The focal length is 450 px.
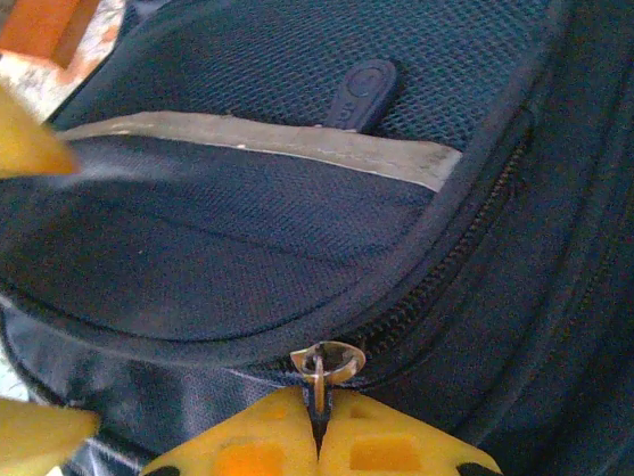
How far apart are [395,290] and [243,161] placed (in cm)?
5.0

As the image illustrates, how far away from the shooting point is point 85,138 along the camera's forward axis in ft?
0.412

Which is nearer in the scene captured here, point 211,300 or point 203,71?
point 211,300

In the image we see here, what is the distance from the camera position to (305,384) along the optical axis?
87mm

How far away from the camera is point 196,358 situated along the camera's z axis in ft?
0.282

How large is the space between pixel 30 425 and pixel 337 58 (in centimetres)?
11.0

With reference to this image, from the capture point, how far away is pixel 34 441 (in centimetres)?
8.7

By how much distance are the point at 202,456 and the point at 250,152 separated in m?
0.068

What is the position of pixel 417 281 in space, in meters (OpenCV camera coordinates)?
(0.019, 0.008, 0.084)

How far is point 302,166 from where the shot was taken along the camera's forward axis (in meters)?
0.103

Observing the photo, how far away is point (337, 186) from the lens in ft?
0.321

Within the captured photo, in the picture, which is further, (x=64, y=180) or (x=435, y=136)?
(x=64, y=180)

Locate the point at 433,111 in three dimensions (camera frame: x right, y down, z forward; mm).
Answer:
(26, -28, 99)

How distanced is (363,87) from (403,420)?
72 millimetres

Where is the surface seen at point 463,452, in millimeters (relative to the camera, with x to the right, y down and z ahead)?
(22, 32, 65)

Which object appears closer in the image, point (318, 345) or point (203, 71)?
point (318, 345)

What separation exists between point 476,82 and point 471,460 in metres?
0.077

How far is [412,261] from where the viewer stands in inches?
3.27

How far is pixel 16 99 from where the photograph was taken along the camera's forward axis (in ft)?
0.284

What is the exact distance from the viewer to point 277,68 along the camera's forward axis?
0.380 ft

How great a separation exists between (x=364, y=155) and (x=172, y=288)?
0.168ft
